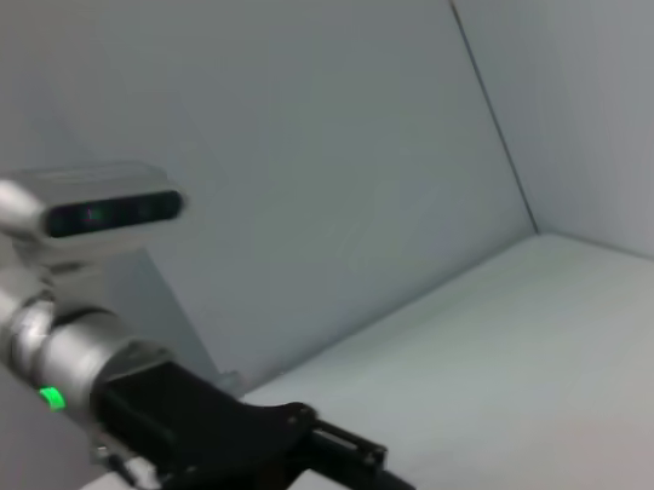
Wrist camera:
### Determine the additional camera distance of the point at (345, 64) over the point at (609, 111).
6.1 inches

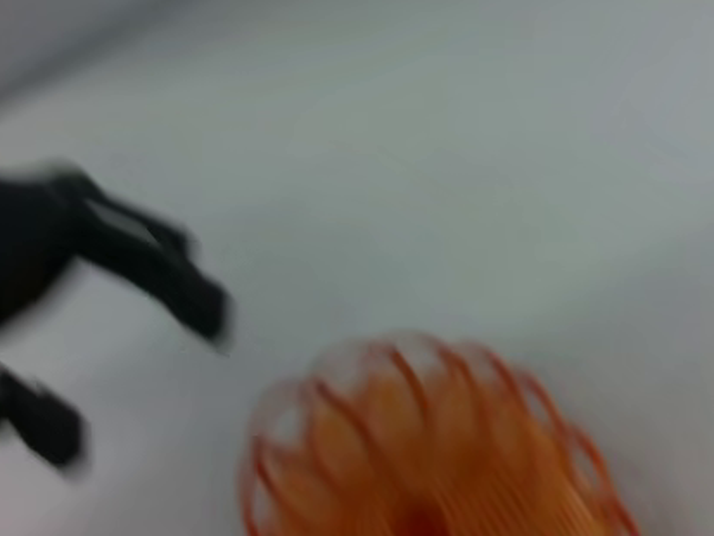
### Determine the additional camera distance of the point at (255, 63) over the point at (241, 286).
7.1 inches

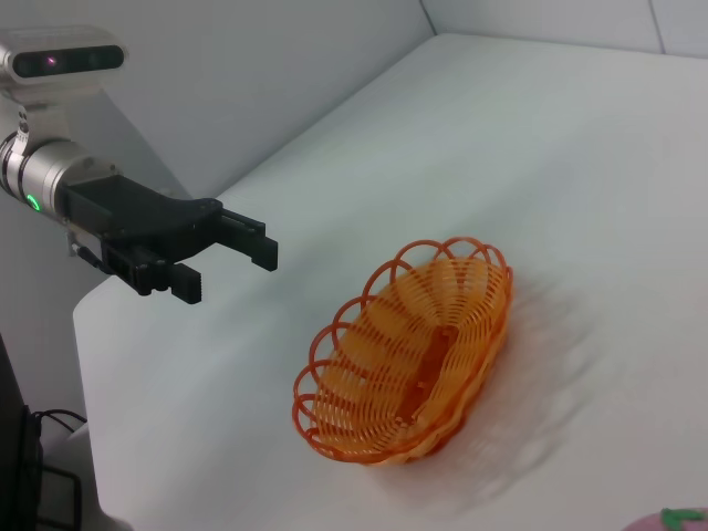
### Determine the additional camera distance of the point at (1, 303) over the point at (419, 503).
41.4 inches

